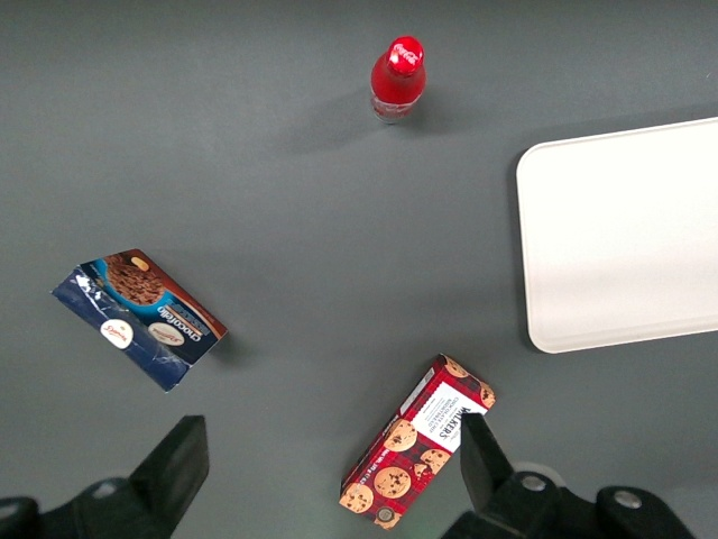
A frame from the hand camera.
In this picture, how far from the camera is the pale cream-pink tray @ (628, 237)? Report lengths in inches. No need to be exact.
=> 21
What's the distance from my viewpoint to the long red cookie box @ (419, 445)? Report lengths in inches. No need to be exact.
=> 21
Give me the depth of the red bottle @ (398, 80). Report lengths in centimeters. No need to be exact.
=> 35
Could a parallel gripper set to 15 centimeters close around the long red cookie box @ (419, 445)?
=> Yes
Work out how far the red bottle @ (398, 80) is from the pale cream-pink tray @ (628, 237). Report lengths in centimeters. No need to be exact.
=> 37
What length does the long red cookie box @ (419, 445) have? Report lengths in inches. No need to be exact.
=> 9
